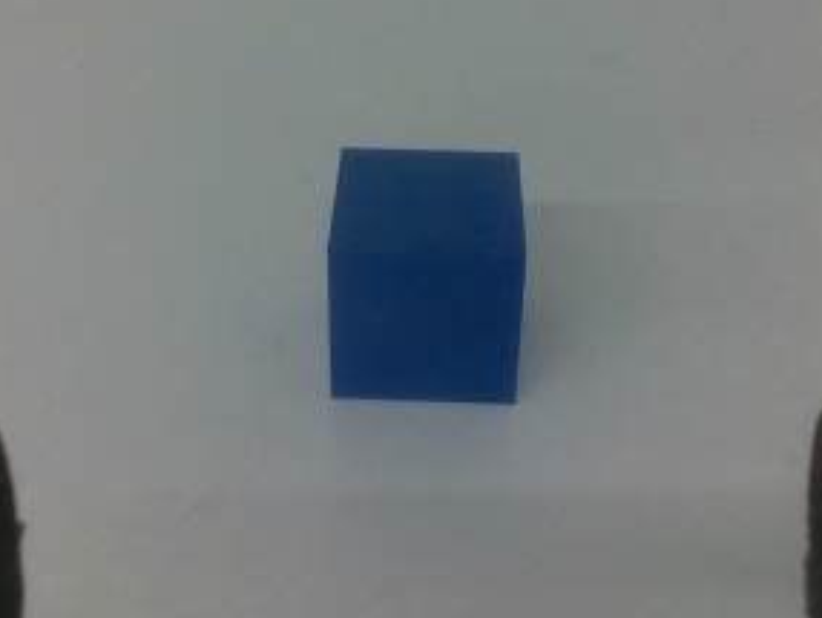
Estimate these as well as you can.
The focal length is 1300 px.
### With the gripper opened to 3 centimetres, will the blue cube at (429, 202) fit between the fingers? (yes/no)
no

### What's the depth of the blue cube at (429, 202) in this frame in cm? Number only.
34.1

